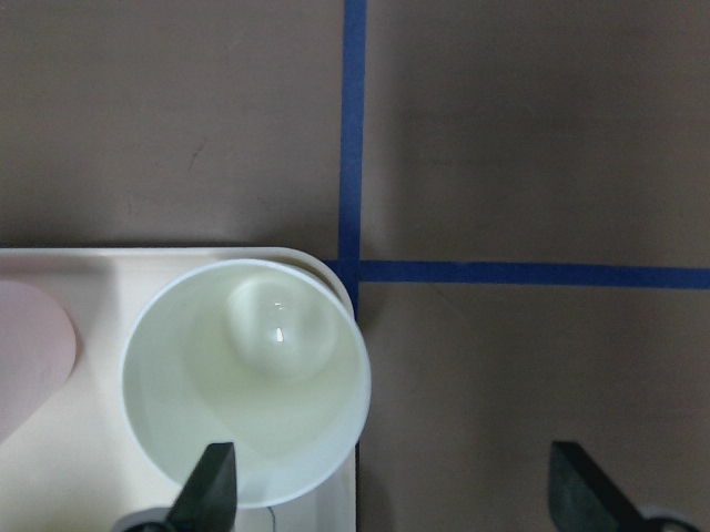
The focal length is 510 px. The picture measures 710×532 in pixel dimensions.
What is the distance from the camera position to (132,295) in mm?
227

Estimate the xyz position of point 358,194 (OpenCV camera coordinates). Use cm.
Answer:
(0.0, -3.3, 22.6)

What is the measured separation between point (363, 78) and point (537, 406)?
0.549 ft

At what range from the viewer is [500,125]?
224mm

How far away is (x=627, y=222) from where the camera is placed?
230 mm

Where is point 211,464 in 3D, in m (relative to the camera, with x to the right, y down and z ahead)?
(-0.037, 0.050, 0.130)

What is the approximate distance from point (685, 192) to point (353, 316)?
0.16 m

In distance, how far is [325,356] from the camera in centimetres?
23.2

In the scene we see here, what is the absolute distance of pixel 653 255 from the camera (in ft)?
0.76

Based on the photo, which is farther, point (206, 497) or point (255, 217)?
point (255, 217)

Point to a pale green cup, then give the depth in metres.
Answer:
(246,378), 0.225 metres

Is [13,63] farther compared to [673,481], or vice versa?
[673,481]

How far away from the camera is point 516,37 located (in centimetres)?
22.0

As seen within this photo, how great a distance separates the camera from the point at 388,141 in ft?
0.73

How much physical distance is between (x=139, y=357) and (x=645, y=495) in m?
0.23

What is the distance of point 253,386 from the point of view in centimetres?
22.3

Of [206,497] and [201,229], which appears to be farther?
[201,229]

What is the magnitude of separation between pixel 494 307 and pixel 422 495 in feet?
0.31
